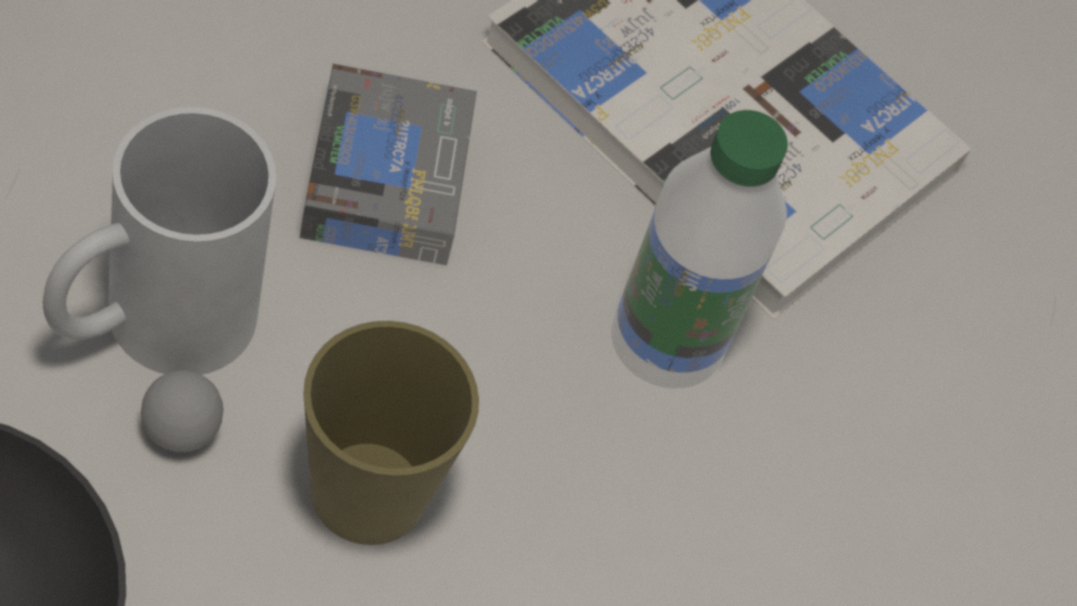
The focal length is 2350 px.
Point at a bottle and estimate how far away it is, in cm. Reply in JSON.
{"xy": [703, 254], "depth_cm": 99.3}
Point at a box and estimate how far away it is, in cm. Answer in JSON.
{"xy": [388, 164], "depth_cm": 109.1}
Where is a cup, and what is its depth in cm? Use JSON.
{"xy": [384, 422], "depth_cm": 102.7}
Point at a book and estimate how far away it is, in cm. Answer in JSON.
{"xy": [718, 65], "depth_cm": 116.4}
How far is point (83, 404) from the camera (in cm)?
103.1
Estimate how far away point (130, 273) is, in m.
0.990
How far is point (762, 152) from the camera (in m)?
0.963
